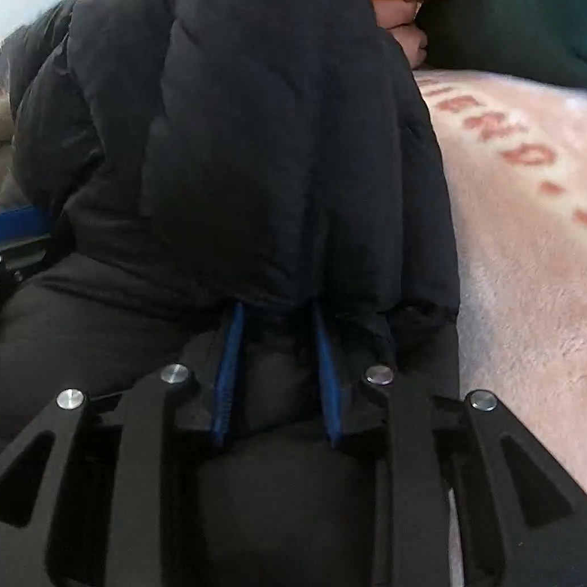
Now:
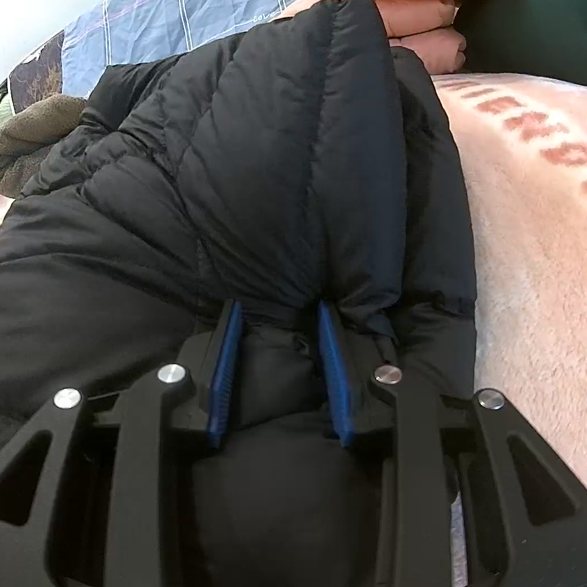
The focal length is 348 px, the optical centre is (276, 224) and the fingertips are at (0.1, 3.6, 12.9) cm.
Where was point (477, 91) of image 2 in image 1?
[436, 89]
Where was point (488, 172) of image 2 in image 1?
[448, 171]
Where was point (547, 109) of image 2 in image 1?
[507, 109]
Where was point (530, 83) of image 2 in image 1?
[490, 82]
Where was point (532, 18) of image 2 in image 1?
[495, 19]
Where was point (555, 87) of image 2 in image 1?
[515, 87]
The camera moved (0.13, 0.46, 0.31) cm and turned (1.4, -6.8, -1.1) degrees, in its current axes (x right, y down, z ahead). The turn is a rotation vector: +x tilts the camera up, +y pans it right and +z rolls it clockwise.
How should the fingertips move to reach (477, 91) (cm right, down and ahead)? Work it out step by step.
Same point in image 1: (436, 89)
Lens distortion: too large to triangulate
Depth ≈ 19.6 cm
Right of the camera ≈ 13.7 cm
Down from the camera ≈ -9.1 cm
From the fingertips = (right, down, depth) − fingertips = (13.7, -9.1, 19.6) − (0.1, 3.6, 12.9) = (13.6, -12.7, 6.7) cm
Between the fingers? no
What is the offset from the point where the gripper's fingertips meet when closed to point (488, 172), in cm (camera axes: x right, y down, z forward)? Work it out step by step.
Same point in image 1: (448, 171)
Lens distortion: too large to triangulate
Depth ≈ 13.7 cm
Right of the camera ≈ 9.7 cm
Down from the camera ≈ -2.4 cm
From the fingertips = (right, down, depth) − fingertips = (9.7, -2.4, 13.7) − (0.1, 3.6, 12.9) = (9.6, -6.0, 0.8) cm
Between the fingers? no
